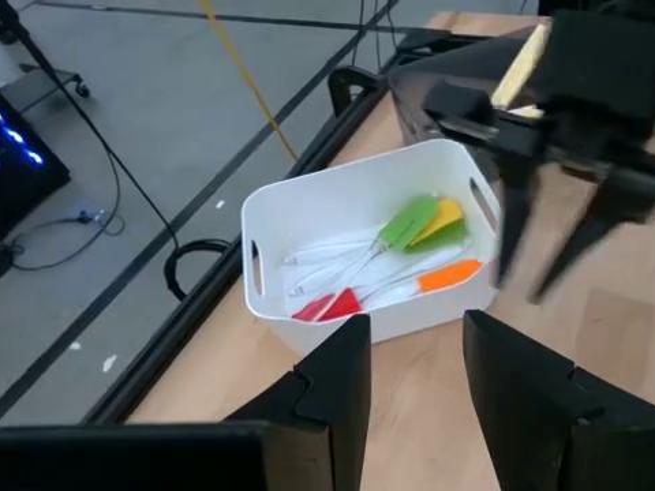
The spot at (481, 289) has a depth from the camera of 13.0 inches.
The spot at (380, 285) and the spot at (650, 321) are 8.4 inches apart.
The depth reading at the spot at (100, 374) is 58.1 inches.
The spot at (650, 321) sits 12.3 inches from the camera.
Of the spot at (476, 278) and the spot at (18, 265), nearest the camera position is the spot at (476, 278).
